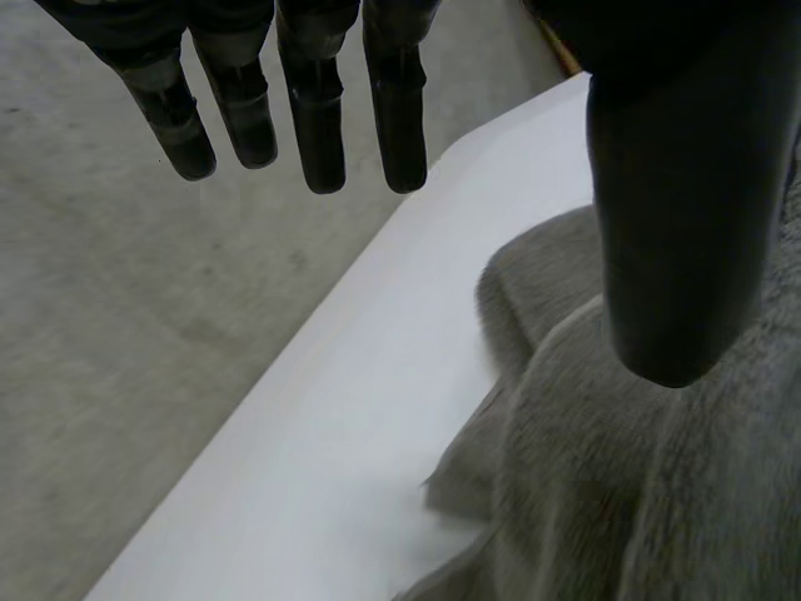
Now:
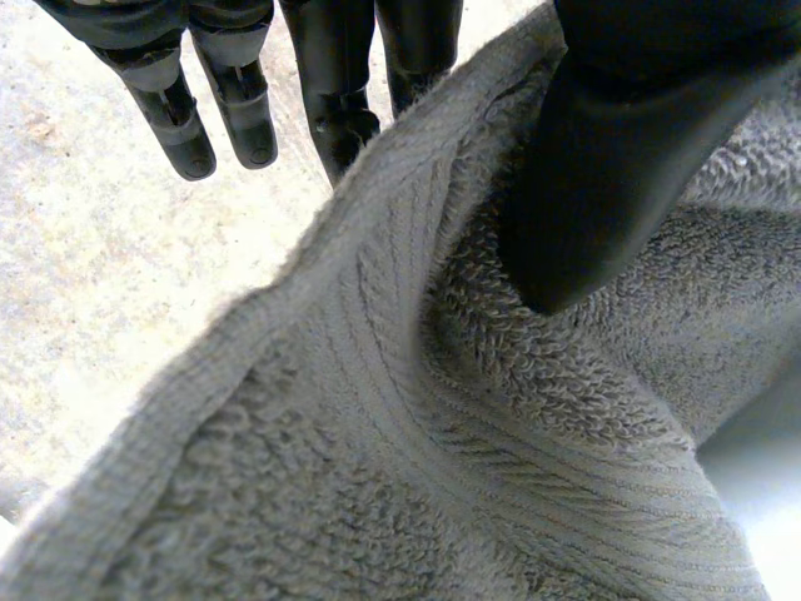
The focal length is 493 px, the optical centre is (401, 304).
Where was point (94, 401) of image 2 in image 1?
out of view
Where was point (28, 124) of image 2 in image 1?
out of view
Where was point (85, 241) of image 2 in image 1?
out of view
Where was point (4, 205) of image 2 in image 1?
out of view
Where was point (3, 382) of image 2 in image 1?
out of view
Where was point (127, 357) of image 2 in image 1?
out of view
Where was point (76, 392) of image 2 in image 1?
out of view
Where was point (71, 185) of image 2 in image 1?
out of view
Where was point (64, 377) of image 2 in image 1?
out of view
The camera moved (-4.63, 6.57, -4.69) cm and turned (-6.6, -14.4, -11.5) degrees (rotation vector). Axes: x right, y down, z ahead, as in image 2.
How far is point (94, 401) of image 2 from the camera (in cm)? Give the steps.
Same point in image 1: out of view, so can't triangulate
Depth ≈ 60.4 cm
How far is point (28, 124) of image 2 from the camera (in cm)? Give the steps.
Same point in image 1: out of view, so can't triangulate
Depth ≈ 55.7 cm
